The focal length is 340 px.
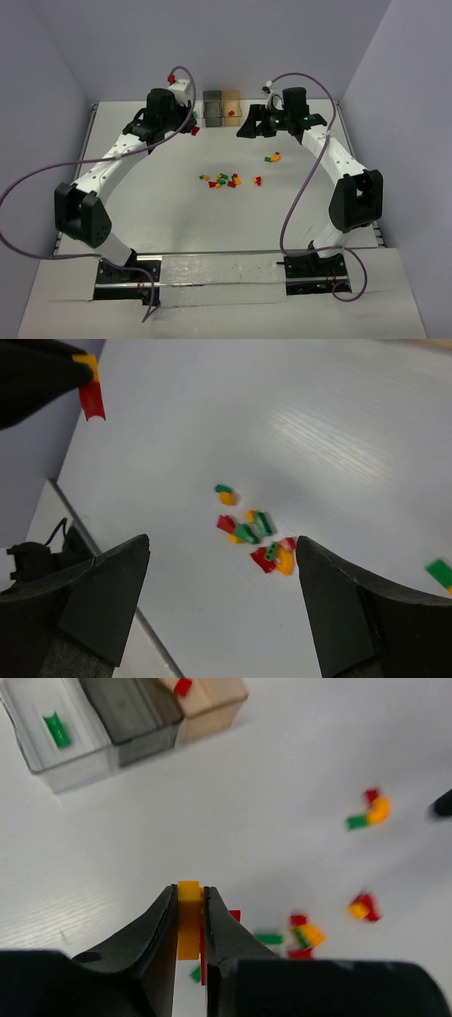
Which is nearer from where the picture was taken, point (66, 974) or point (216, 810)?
point (66, 974)

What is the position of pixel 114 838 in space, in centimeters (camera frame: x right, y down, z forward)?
(-12.6, -1.0, 37.5)

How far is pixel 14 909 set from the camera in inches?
13.19

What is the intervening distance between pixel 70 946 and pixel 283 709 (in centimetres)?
39.5

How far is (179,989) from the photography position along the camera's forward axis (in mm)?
359

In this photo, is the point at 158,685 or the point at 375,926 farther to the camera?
the point at 375,926

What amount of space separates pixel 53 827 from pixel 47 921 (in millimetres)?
101

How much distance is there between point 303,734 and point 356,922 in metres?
0.255

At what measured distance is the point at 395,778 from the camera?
1.601 feet

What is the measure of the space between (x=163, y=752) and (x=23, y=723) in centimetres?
16.3

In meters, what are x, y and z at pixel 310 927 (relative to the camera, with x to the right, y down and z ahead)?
(0.099, 0.093, 0.404)

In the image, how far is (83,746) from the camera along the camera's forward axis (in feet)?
1.270

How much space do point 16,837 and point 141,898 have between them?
0.149m

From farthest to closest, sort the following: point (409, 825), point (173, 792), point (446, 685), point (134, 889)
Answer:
point (446, 685) → point (409, 825) → point (173, 792) → point (134, 889)

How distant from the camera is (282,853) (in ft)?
1.384

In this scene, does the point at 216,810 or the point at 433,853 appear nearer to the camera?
the point at 216,810

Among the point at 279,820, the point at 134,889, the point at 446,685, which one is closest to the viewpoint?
the point at 134,889

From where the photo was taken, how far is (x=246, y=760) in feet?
1.431

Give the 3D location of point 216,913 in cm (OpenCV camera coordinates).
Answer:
(-0.3, 2.1, 10.7)

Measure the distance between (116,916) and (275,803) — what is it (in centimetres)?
23.4

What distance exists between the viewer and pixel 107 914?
357mm

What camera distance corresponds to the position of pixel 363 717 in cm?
49.6

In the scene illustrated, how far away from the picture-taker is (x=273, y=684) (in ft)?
1.544
